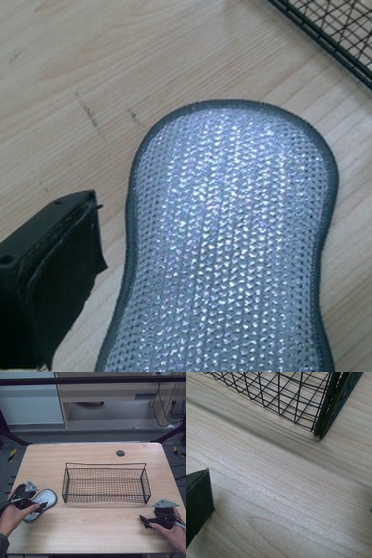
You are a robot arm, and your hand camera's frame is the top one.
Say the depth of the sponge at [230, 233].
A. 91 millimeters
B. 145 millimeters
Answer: B
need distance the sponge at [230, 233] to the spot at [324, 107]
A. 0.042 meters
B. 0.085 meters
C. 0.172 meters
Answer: B
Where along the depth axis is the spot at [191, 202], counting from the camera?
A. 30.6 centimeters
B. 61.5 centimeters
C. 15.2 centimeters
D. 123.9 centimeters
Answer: C
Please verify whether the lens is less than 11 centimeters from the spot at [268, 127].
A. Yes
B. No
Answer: B
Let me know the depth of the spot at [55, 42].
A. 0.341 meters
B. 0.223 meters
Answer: B
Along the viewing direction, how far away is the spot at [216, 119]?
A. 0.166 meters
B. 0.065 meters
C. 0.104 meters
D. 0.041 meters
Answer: A
